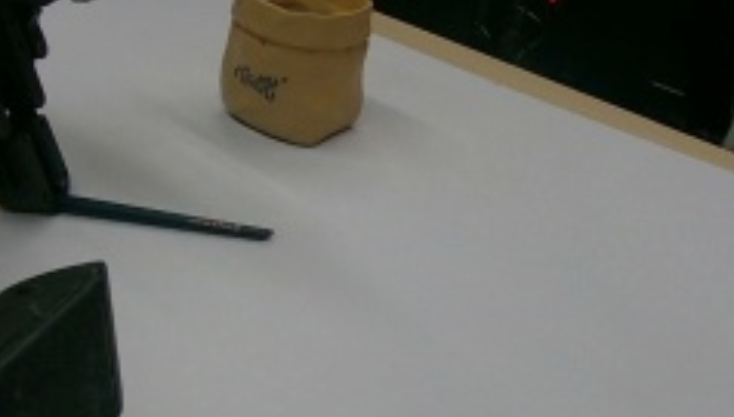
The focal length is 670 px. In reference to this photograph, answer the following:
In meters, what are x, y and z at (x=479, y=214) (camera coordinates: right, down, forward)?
(0.059, 0.003, 0.348)

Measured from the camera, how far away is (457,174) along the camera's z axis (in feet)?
1.25

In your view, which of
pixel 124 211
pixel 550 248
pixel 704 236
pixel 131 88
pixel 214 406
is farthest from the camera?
pixel 131 88

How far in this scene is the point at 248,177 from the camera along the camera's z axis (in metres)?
0.35

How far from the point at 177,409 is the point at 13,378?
6.63 inches

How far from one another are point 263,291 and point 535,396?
0.12m

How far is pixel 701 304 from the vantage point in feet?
0.99

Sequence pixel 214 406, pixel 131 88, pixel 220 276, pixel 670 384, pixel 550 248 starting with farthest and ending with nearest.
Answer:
pixel 131 88, pixel 550 248, pixel 220 276, pixel 670 384, pixel 214 406

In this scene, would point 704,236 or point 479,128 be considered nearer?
point 704,236

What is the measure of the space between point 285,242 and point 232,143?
0.325 feet

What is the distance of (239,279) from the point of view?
0.932 ft

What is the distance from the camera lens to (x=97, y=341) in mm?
81

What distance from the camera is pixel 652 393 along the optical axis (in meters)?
0.25

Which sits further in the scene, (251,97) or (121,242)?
(251,97)

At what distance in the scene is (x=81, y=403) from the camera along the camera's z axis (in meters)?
0.08

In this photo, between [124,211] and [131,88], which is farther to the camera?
[131,88]

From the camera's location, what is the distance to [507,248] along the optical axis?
325 mm

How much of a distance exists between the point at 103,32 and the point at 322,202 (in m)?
0.27

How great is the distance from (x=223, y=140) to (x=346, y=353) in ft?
0.59

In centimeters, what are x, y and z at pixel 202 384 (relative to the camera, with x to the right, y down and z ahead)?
(-5.8, 6.2, 23.3)

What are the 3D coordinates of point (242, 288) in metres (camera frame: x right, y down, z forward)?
(-0.052, 0.034, 0.279)

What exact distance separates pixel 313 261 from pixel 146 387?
0.10 meters

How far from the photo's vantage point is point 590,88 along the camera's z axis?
202.3 cm
